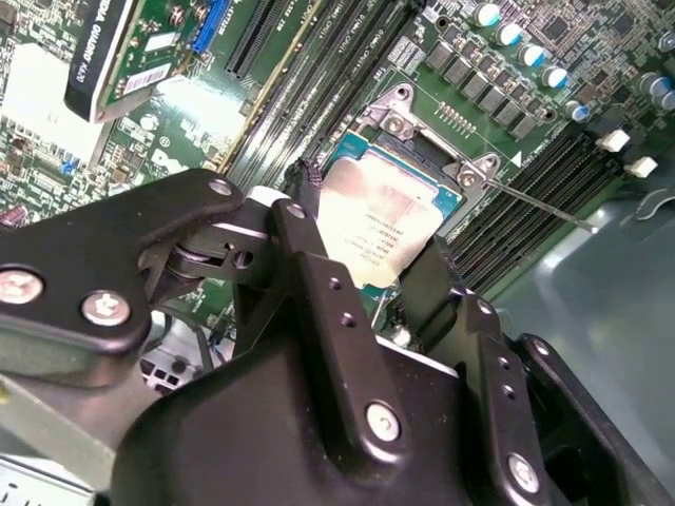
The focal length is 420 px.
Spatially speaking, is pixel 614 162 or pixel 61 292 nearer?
pixel 61 292

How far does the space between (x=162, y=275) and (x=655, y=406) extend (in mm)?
171

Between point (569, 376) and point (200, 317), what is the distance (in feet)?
0.73

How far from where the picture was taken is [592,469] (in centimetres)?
8.9

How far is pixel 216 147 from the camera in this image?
0.21 meters

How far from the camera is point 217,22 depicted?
0.18 metres

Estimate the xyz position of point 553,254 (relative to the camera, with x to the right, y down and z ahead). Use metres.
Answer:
(0.120, 0.003, 0.231)

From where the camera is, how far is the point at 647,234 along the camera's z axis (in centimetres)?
19.0

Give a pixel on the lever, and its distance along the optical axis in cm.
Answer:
[544, 208], 21.3 cm

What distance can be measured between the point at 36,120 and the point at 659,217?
0.30m

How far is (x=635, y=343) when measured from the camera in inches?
6.58

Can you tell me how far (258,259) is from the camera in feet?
0.36

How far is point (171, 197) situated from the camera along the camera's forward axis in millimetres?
93

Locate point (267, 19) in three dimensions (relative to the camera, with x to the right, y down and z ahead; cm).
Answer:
(-3.0, -9.9, 17.9)

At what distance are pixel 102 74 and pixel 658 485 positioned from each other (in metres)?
0.18

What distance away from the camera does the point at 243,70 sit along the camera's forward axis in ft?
0.60

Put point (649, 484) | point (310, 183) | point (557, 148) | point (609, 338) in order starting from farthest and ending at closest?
point (557, 148), point (609, 338), point (310, 183), point (649, 484)
